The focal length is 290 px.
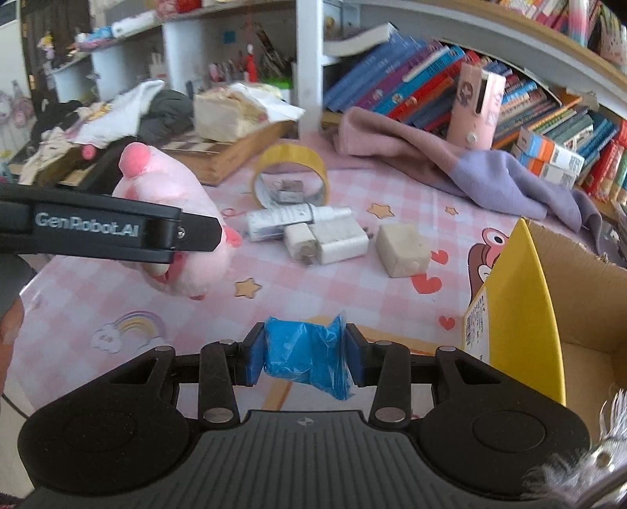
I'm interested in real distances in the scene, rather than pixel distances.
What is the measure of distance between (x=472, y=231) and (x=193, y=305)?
1.131 ft

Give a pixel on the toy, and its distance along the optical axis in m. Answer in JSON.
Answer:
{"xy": [203, 270], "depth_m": 0.143}

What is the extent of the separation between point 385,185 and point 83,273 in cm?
42.8

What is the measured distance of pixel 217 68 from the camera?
0.636m

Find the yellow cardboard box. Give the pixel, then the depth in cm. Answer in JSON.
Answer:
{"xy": [521, 309], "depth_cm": 13.8}

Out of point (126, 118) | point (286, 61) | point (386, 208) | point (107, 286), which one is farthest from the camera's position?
point (286, 61)

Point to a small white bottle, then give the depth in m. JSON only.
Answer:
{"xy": [298, 219], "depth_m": 0.306}

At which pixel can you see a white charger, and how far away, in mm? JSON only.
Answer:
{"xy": [329, 243], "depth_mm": 280}

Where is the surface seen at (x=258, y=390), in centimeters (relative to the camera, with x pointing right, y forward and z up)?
(-3.4, 20.2, -9.6)

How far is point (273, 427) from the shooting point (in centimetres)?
5.3

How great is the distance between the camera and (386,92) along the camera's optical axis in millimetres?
485

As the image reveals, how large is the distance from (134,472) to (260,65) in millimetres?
845

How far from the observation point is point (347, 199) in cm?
38.3

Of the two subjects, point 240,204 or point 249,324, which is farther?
point 240,204

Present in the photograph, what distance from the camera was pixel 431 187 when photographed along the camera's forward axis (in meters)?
0.415

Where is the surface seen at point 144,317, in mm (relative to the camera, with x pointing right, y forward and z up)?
(-150, 245, -53)

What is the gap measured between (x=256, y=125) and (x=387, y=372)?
0.435m

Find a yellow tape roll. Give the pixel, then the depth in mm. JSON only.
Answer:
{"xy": [290, 172], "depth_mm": 431}

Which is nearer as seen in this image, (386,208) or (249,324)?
(249,324)

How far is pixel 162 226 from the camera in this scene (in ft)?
0.341

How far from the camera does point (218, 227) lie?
0.480ft

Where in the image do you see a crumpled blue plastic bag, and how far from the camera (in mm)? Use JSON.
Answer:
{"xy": [306, 356], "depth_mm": 127}

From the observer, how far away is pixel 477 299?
0.221 meters
